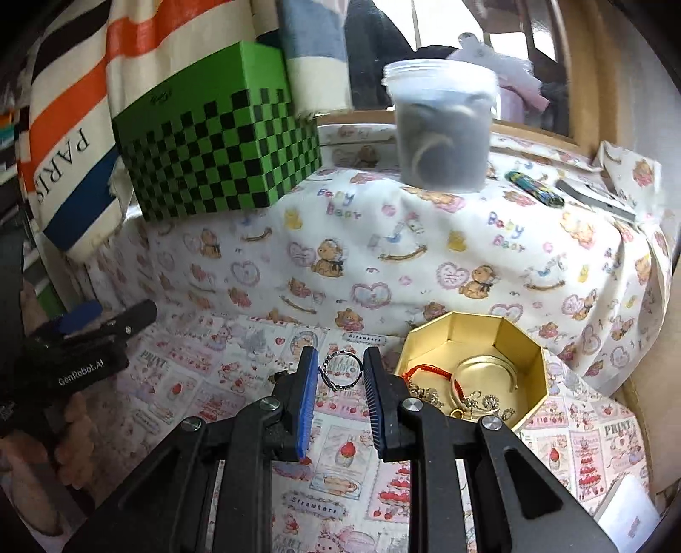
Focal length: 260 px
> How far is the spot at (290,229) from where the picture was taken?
~0.217 m
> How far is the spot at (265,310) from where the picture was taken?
~0.295 m
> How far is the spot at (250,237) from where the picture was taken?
~0.235 m
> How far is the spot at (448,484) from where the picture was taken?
~0.043 m
